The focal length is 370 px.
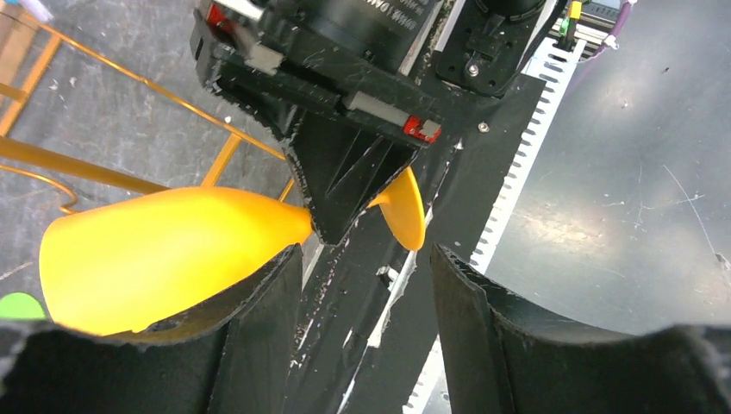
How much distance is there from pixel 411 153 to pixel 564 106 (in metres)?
0.236

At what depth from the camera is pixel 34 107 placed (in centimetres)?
43.2

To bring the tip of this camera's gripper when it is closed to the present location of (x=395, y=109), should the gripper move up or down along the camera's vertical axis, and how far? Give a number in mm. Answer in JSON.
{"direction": "up", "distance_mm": 59}

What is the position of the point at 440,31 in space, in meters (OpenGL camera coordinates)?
(0.067, 0.174, -0.364)

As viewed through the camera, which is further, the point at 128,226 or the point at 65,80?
the point at 65,80

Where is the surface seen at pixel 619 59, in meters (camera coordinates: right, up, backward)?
(0.226, 0.137, -0.337)

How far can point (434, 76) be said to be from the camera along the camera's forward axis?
36.3 cm

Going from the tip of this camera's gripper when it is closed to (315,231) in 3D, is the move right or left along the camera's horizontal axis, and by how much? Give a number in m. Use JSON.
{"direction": "left", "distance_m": 0.029}

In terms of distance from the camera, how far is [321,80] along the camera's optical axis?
14.1 centimetres

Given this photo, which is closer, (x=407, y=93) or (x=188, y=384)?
(x=188, y=384)

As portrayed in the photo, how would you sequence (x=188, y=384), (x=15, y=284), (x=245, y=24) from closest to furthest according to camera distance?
(x=188, y=384) < (x=245, y=24) < (x=15, y=284)

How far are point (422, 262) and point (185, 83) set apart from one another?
1.042 ft

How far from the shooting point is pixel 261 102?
0.143m

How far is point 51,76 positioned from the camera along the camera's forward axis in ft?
1.418

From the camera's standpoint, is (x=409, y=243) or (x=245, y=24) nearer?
(x=245, y=24)

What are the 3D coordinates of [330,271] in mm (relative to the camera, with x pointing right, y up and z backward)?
(-40, -60, -362)

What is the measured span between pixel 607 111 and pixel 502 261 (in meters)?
0.165

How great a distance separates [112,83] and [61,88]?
0.067m

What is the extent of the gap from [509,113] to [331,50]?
0.268 meters

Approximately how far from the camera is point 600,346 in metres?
0.041

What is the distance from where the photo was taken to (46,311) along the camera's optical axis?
404mm

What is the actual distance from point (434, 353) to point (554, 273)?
0.128 meters

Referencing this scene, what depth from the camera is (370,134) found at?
0.177m

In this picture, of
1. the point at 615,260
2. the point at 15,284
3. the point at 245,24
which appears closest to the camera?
the point at 245,24

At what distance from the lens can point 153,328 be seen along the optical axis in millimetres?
73

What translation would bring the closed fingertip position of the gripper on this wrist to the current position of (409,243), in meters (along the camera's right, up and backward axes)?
(0.025, -0.002, -0.073)

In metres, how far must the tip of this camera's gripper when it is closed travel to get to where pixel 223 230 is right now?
0.072
